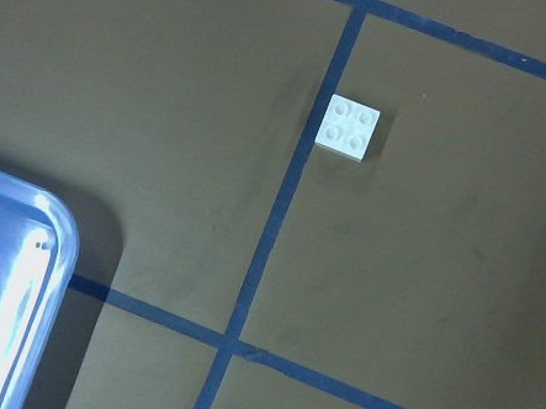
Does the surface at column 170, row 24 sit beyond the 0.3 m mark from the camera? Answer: Yes
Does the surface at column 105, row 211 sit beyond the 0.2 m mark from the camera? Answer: Yes
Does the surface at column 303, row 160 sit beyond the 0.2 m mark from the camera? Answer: Yes
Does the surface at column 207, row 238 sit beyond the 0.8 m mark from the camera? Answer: No
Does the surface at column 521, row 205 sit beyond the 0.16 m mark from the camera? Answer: Yes
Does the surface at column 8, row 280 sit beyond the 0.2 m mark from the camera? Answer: Yes
